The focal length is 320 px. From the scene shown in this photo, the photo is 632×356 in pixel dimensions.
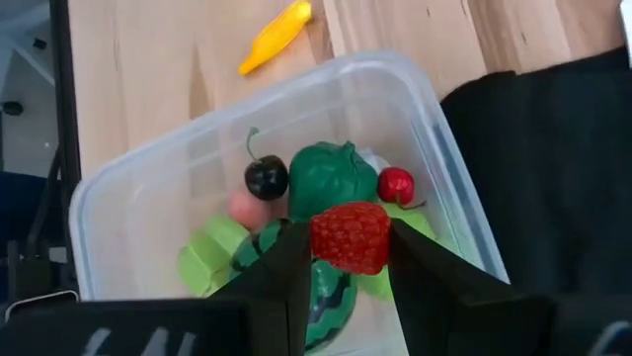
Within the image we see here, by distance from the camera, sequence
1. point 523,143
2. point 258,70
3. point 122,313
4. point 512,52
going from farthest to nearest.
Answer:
point 258,70
point 512,52
point 523,143
point 122,313

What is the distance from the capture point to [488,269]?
0.14m

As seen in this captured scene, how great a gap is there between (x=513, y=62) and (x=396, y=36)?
0.234ft

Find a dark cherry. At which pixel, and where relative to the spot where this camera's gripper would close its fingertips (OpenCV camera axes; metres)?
(267, 178), offset (-0.039, -0.019, 0.055)

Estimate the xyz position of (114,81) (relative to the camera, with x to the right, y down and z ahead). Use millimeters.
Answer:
(-174, -82, 265)

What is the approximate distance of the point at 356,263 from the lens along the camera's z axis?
0.321 ft

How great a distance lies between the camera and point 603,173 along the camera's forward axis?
0.15 metres

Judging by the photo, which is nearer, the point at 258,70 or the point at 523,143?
the point at 523,143

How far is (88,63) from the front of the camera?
10.80 inches

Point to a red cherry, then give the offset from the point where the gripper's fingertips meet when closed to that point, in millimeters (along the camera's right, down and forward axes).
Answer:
[396,185], offset (25, -16, 45)

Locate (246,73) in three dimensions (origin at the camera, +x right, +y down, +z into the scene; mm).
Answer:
(-55, -77, 232)

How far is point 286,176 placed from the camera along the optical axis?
17.2 centimetres

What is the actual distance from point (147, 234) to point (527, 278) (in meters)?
0.25

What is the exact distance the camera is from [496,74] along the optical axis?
0.16m

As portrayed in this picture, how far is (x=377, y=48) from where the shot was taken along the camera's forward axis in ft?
0.68

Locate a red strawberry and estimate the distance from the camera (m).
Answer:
(352,235), 0.097 m

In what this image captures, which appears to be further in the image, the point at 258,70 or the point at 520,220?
the point at 258,70

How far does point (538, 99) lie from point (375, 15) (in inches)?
4.47

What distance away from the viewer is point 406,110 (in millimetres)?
199

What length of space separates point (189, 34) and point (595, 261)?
11.81 inches
